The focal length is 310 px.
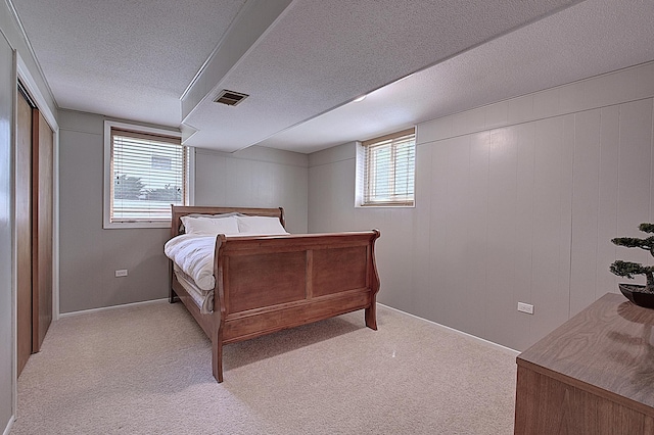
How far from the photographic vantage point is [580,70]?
2.13 metres

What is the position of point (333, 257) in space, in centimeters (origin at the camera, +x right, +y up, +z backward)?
(6, -38, -285)

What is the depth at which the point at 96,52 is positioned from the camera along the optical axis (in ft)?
6.87

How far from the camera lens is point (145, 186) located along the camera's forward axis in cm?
381

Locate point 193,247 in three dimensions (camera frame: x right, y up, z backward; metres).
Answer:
(-1.21, -0.27, -2.78)

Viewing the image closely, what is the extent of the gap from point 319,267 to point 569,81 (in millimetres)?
2439

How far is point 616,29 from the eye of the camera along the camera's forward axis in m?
1.66

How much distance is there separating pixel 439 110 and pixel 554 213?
4.50 feet

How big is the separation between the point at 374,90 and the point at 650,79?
5.89ft

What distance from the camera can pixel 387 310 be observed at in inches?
146

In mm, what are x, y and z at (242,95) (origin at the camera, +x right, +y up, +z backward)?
(-629, 910, -2277)

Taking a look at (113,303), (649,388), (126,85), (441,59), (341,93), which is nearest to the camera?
(649,388)

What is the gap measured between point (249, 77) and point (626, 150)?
8.51ft

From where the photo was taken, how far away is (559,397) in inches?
30.1

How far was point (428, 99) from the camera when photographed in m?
2.74

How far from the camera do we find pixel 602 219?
2191 mm

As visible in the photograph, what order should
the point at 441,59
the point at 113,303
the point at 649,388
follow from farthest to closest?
1. the point at 113,303
2. the point at 441,59
3. the point at 649,388

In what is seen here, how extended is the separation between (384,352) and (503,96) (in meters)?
2.40

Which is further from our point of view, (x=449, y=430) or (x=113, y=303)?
(x=113, y=303)

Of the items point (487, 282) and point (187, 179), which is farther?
point (187, 179)

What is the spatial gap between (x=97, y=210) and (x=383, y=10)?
145 inches

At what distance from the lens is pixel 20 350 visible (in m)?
2.14

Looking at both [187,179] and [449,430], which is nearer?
[449,430]
